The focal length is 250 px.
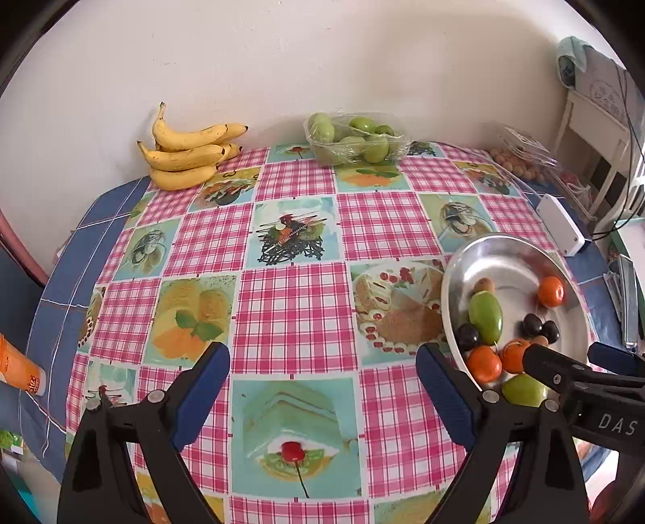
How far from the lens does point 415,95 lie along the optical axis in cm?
38.7

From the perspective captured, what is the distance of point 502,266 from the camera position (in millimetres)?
263

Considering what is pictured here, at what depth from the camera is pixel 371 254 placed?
11.43 inches

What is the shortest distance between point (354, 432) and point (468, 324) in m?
0.147

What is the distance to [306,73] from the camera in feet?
1.185

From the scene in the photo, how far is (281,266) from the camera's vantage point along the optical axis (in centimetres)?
28.9

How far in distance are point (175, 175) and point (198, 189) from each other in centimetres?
6.2

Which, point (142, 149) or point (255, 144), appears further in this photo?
point (255, 144)

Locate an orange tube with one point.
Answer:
(16, 369)

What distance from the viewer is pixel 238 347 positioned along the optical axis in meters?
0.235

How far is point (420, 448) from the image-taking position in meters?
0.167

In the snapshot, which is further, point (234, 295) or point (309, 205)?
point (309, 205)

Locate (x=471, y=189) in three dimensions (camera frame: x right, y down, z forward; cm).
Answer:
(26.0, -15.1, 35.3)

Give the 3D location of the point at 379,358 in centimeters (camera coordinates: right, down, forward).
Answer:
(5.5, 7.7, 22.0)

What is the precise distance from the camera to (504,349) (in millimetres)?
191

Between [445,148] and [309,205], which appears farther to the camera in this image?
[445,148]

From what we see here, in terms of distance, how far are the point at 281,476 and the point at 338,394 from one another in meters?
0.094

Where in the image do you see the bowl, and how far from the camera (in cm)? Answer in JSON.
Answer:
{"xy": [500, 258], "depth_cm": 26.4}

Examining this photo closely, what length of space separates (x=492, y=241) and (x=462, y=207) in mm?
97
